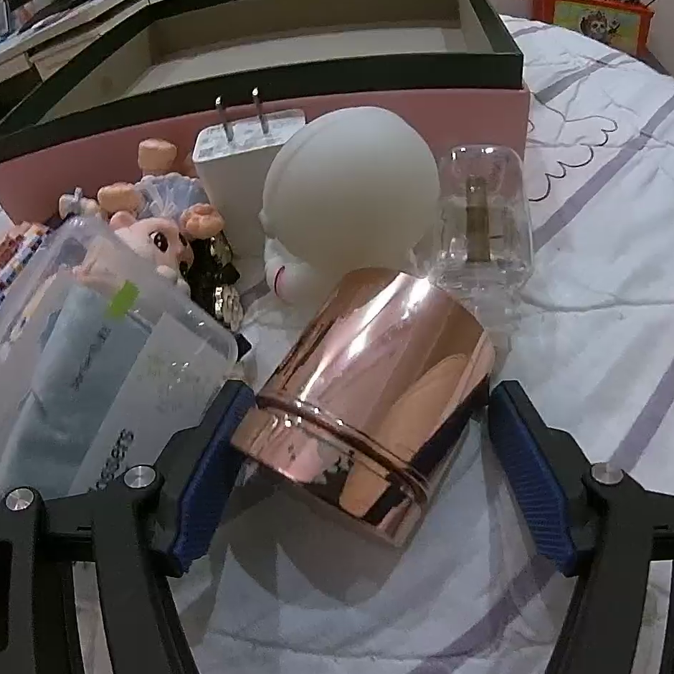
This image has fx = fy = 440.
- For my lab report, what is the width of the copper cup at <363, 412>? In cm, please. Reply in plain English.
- I'd estimate 4.2 cm.
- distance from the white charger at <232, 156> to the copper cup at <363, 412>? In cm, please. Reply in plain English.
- The distance is about 9.4 cm.
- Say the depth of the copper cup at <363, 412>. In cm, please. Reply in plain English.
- Its depth is about 8.3 cm.
